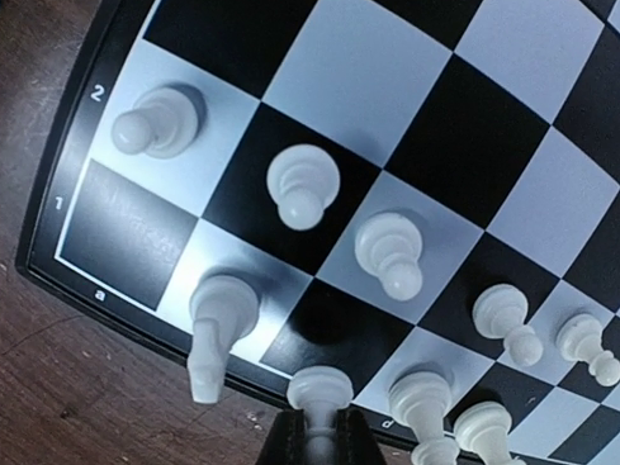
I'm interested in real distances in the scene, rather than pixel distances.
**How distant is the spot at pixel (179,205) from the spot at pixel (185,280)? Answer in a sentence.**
It comes to 2.0 cm.

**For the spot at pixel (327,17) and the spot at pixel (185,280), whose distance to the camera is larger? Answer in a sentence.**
It's the spot at pixel (185,280).

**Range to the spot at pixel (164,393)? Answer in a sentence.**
It's about 14.4 cm away.

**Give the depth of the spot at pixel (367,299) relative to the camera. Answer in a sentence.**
The spot at pixel (367,299) sits about 10.9 cm away.

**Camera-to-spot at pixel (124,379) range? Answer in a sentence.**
It's about 14.2 cm away.

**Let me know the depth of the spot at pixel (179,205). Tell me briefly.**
Roughly 10.0 cm from the viewpoint.

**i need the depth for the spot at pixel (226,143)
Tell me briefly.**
Looks like 9.4 cm.

